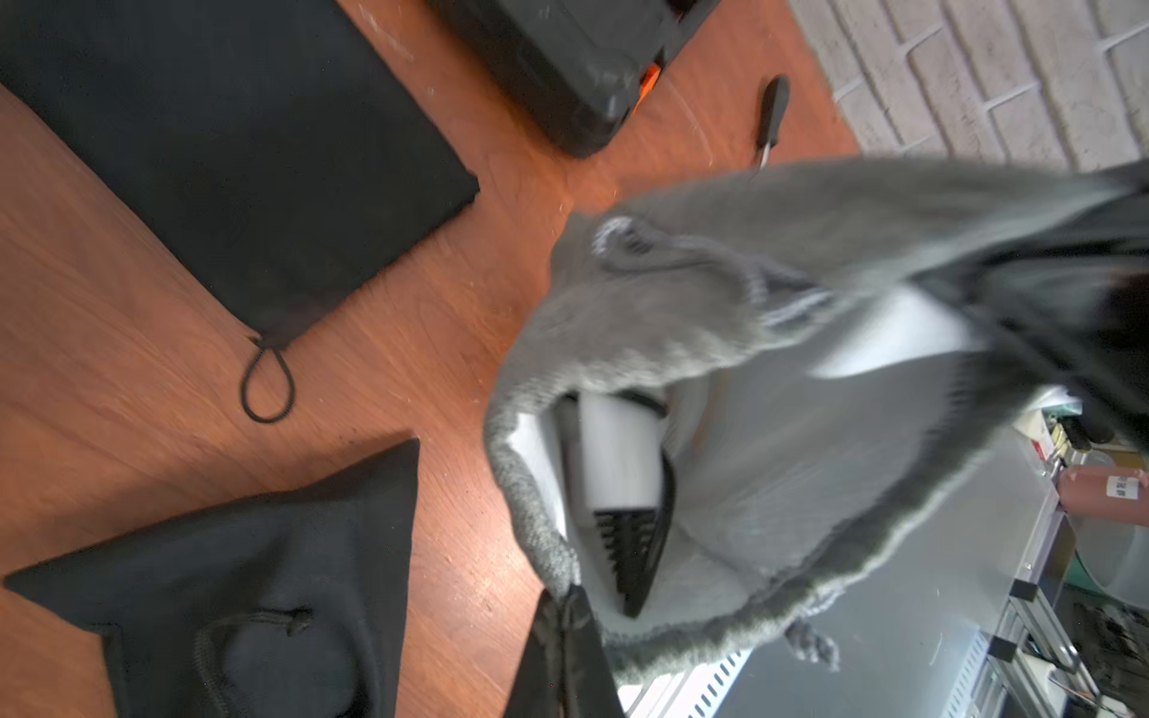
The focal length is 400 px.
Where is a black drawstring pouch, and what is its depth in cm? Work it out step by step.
Location: (237, 113)
Opposite edges: (135, 212), (366, 40)
Span in the image = √((366 − 135)² + (212 − 40)²) = 288 px
True span ≈ 20.3 cm
Depth = focal length × true span ÷ span in the image = 400 × 20.3 ÷ 288 = 28.2 cm
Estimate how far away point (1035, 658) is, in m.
0.612
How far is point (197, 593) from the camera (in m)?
0.247
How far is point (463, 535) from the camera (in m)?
0.336
